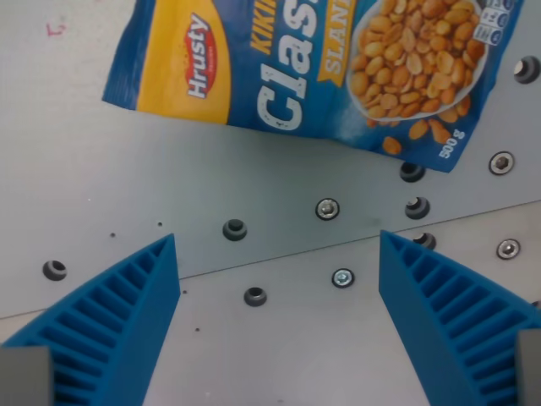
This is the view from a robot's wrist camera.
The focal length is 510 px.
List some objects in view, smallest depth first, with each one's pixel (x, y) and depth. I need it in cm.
- blue peanut snack bag: [408, 80]; 30.4 cm
- metal hex screw: [500, 163]; 35.2 cm
- metal hex screw: [328, 209]; 36.2 cm
- metal hex screw: [508, 249]; 37.6 cm
- metal hex screw: [342, 278]; 38.3 cm

